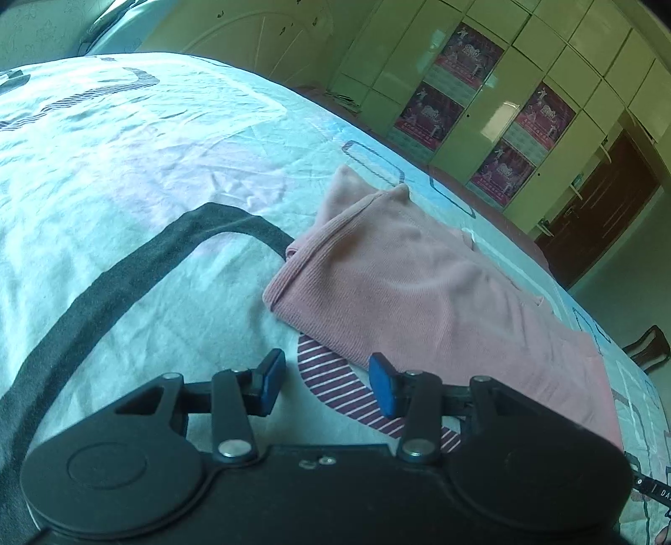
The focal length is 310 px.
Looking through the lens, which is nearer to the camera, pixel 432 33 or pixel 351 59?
pixel 432 33

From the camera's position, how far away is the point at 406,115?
215.0cm

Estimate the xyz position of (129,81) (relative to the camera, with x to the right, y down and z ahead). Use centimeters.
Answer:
(-24.7, -25.2, 26.7)

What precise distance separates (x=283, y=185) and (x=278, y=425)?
0.21 meters

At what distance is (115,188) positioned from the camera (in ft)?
0.55

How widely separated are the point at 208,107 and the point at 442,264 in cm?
32.2

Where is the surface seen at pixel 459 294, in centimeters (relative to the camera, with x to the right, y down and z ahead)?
(11.7, 0.9, 26.2)

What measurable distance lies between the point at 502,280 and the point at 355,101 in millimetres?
2344

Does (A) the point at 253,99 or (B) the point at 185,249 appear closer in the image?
(B) the point at 185,249

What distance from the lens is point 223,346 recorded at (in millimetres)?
143

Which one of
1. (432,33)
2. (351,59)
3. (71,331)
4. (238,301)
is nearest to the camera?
(71,331)

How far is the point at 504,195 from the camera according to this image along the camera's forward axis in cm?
224.6

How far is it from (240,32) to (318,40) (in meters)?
0.78

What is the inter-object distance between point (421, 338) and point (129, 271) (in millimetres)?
189

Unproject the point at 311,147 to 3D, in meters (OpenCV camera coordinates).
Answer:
(-0.022, -0.174, 0.370)

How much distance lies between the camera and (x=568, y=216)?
249.0 cm

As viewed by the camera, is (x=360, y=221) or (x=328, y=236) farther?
(x=360, y=221)

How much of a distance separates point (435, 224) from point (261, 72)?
1224mm

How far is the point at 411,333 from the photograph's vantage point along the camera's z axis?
0.683ft

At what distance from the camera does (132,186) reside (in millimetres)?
177

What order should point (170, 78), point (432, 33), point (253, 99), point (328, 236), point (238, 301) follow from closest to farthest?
point (238, 301) → point (328, 236) → point (170, 78) → point (253, 99) → point (432, 33)

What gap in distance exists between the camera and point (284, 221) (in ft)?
0.77

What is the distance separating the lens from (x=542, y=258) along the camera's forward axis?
65.33 inches
